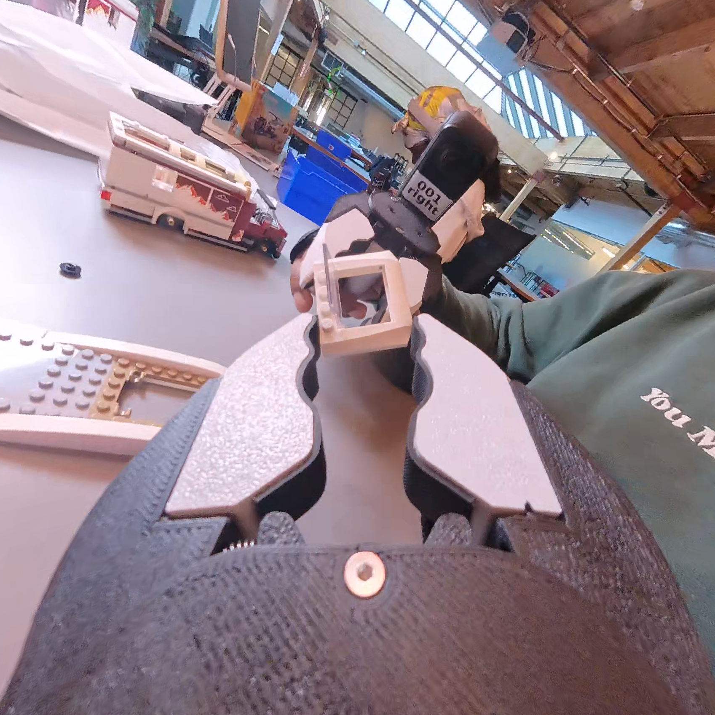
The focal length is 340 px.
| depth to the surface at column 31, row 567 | 12.0 cm. |
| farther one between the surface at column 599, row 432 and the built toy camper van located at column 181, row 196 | The built toy camper van located at column 181, row 196. |
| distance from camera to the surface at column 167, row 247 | 31.4 cm. |
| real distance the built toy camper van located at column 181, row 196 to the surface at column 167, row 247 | 5.2 cm. |
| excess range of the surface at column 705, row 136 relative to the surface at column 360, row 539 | 334.6 cm. |
